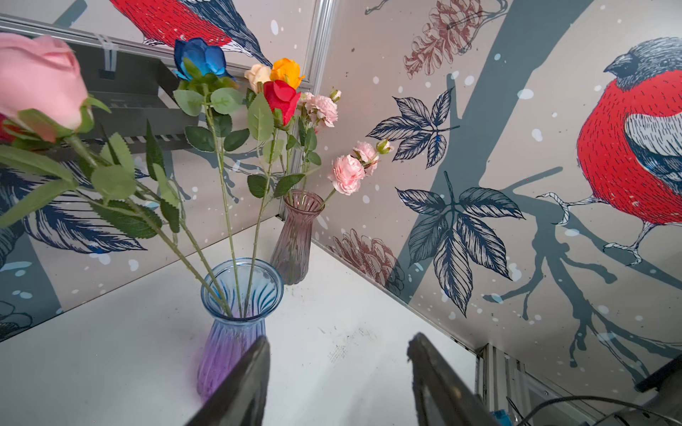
Tell me how much farther the gripper must advance to line up with the close pink rose at x=346, y=175.

around 15.1 inches

How far to the left or right of where the gripper is pointing is the stem at x=209, y=113?

left 6.5 inches

Would the gripper still be short of the stem at x=209, y=113 after advancing 20 inches in the direction it points? Answer yes or no.

no

Compute the x-y correction (gripper frame, no approach) needed to point the gripper at the red rose at x=282, y=96.

left 2.9 inches, up 2.7 inches

From the camera's perspective on the wrist, up or down to point at the stem at x=209, y=113?

up

